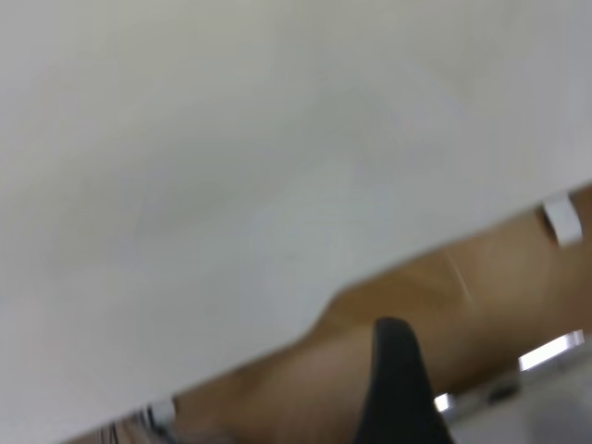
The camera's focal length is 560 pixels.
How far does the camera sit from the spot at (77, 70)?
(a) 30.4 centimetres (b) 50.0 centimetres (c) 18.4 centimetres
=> (b) 50.0 centimetres
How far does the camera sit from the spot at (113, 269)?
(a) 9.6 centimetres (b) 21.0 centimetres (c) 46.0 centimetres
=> (c) 46.0 centimetres
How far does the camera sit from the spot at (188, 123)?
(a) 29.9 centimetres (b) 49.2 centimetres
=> (b) 49.2 centimetres
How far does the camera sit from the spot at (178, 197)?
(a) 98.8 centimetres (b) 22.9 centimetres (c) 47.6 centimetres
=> (c) 47.6 centimetres
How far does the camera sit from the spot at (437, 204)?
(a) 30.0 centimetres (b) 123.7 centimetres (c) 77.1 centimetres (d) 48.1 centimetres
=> (d) 48.1 centimetres
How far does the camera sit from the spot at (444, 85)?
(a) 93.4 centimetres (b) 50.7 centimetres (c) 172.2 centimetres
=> (b) 50.7 centimetres
